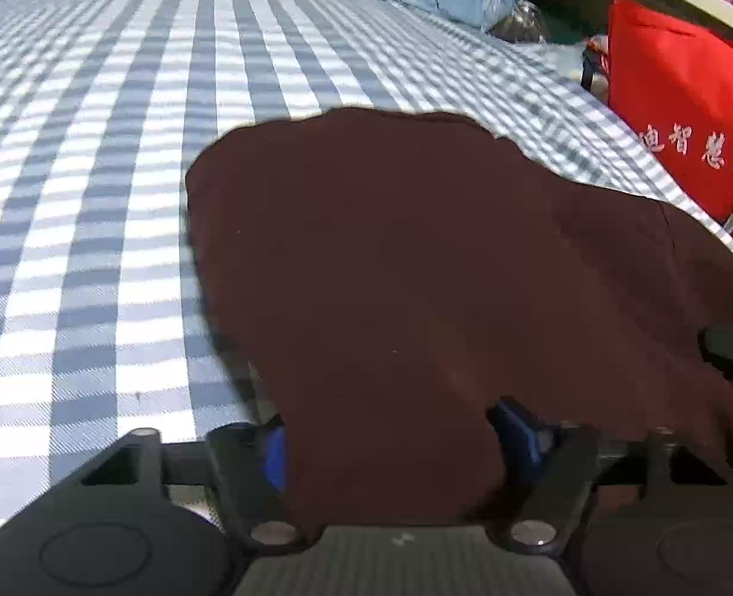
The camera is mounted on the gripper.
the red bag located at x=725, y=137 depth from viewpoint = 44.1 cm
3D dist the red bag located at x=725, y=137 to the surface at x=229, y=358 = 67.4 cm
straight-line distance the dark maroon garment located at x=430, y=273 to the surface at x=532, y=142 = 38.6 cm
